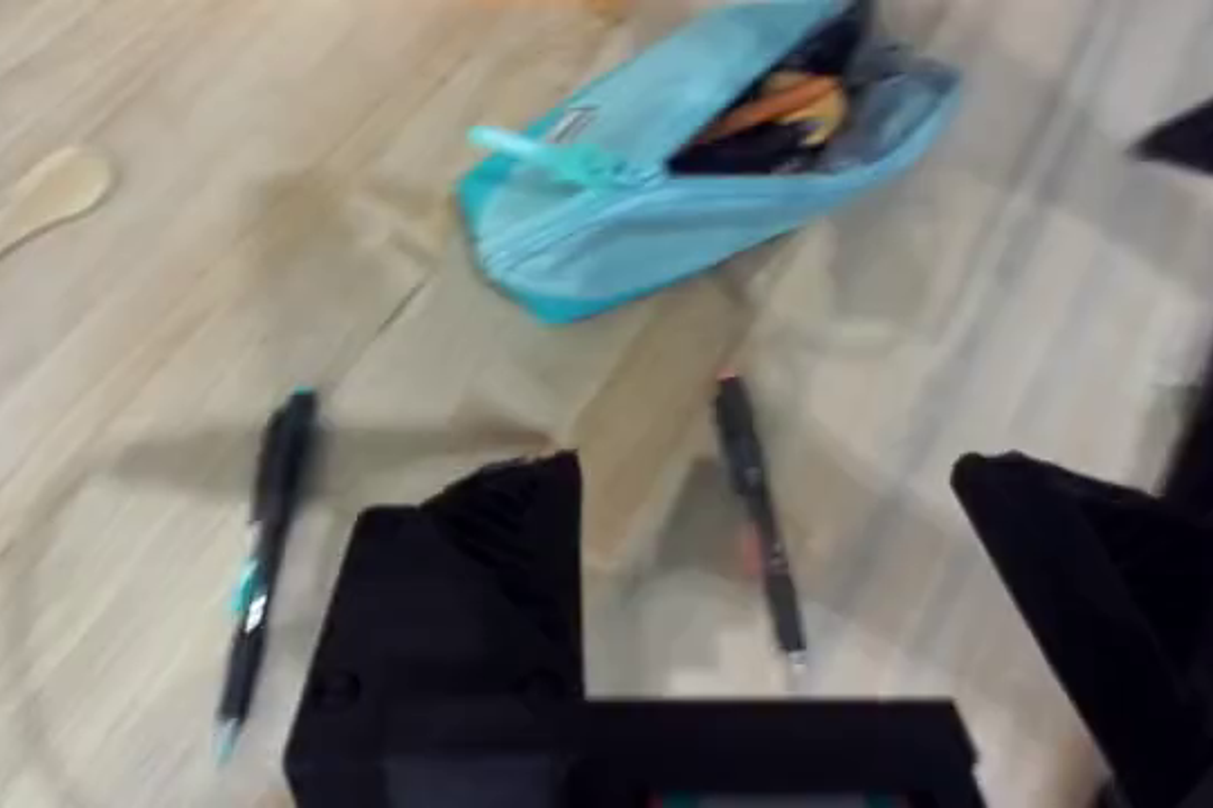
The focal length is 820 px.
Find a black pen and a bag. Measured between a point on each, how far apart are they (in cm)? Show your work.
Black pen: at (288, 438), depth ≈ 32.1 cm
Bag: at (594, 225), depth ≈ 29.4 cm
Offset across the image ≈ 14.3 cm
Depth offset = 32.1 - 29.4 = 2.7 cm
Straight-line distance = √(offset across the image² + depth offset²) = √(14.3² + 2.7²) = 14.6 cm
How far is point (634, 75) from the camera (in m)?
0.32
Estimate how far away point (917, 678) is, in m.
0.39
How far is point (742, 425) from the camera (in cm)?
37.6
